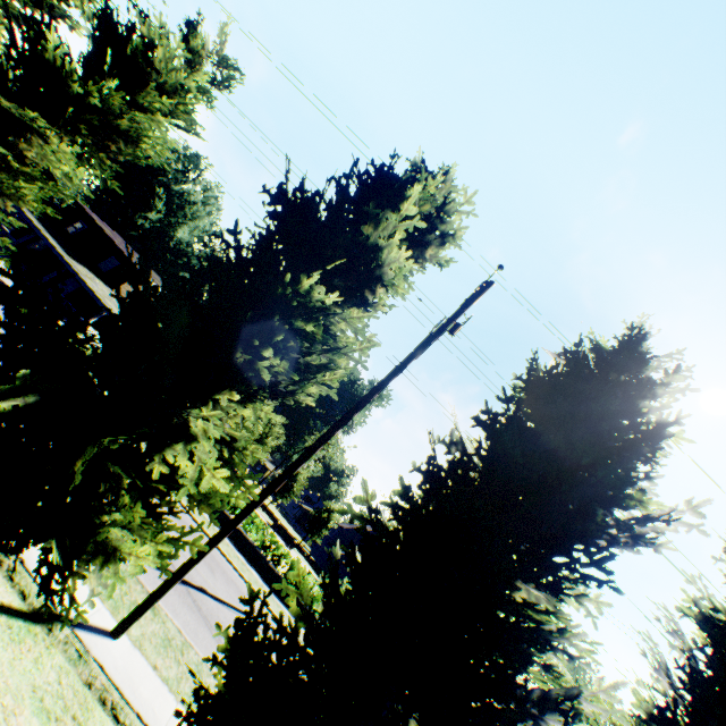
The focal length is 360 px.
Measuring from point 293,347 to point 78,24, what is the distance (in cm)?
1075

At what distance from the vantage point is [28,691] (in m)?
4.65

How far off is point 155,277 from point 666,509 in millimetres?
46763

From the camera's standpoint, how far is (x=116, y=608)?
7184mm

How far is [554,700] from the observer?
428cm

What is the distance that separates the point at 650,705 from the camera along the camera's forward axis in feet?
22.0

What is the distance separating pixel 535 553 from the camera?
215 inches

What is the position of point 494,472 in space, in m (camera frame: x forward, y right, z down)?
(6.04, 2.18, 1.82)

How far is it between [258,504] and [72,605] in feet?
10.6

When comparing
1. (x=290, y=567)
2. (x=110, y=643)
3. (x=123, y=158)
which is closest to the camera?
(x=110, y=643)

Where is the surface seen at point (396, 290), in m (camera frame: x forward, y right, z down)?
(6.82, 0.63, -1.35)

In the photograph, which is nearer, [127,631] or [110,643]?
[110,643]

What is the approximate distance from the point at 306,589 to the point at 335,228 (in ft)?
21.2

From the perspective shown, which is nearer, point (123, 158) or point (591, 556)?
point (591, 556)

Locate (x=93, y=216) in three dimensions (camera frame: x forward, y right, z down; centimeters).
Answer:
(3578, -2656, -1448)

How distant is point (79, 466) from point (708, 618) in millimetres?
10424

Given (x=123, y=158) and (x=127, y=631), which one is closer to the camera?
(x=127, y=631)

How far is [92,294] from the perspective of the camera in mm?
27828

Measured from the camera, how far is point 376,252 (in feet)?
20.4

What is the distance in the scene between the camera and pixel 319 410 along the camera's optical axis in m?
74.1

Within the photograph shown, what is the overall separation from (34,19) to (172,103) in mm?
2391

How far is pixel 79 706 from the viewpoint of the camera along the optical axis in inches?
201

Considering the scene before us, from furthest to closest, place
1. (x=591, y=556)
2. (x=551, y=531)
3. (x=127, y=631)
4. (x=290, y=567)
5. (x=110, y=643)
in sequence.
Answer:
1. (x=290, y=567)
2. (x=127, y=631)
3. (x=110, y=643)
4. (x=551, y=531)
5. (x=591, y=556)
